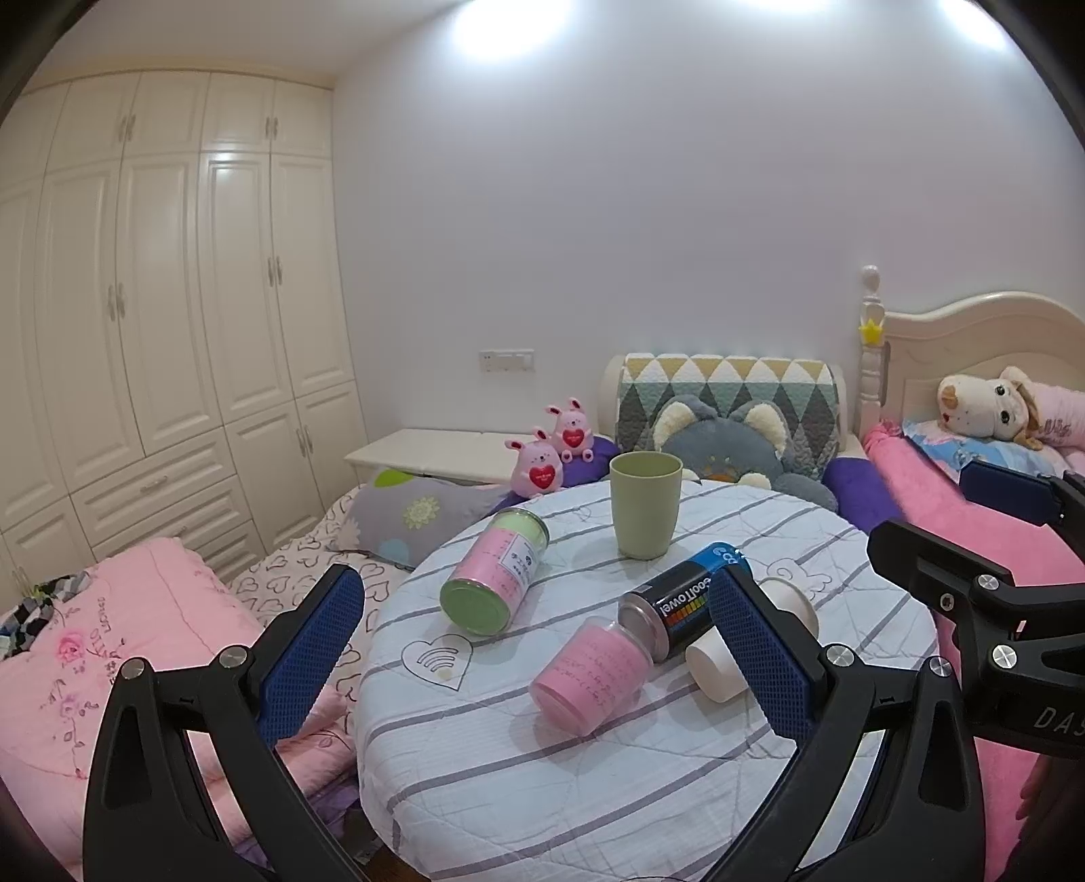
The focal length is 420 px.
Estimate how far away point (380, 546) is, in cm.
122.6
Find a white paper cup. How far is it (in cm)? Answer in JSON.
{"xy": [713, 669], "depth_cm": 23.5}
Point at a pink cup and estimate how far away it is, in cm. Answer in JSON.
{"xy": [604, 663], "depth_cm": 24.8}
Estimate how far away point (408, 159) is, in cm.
148.5
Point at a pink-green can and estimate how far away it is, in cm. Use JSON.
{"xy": [483, 592], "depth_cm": 33.0}
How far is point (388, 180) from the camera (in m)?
1.57
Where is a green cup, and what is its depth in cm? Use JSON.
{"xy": [645, 479], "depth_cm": 40.4}
